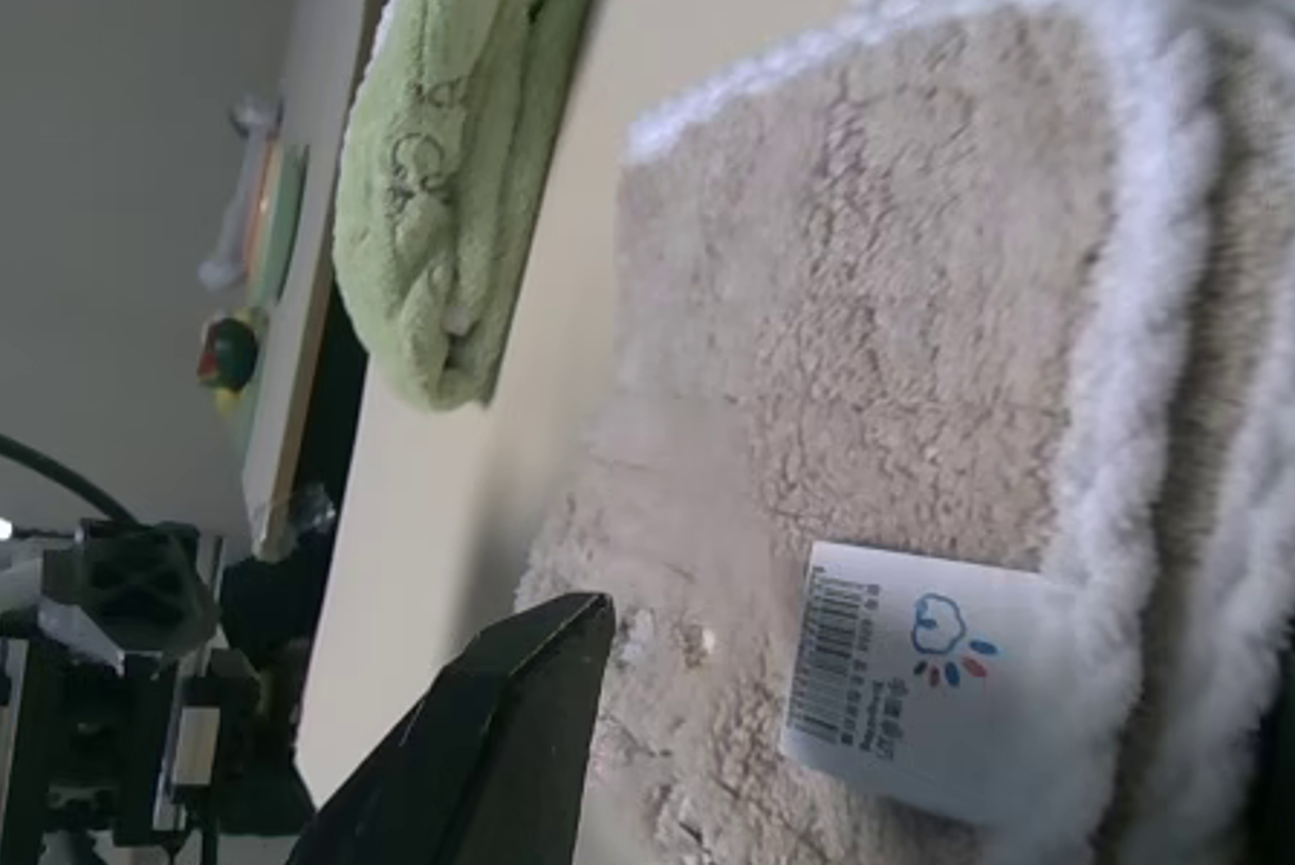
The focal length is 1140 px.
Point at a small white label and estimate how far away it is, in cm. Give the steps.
Location: (929, 687)
Endpoints: (906, 803), (944, 560)
Span in the image = √((944 − 906)² + (803 − 560)²) = 246 px
True span ≈ 2.6 cm
Distance from the camera = focal length × true span ÷ span in the image = 1140 × 2.6 ÷ 246 = 12.0 cm
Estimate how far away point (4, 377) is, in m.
1.796
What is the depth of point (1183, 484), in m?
0.106
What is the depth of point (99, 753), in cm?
27.3
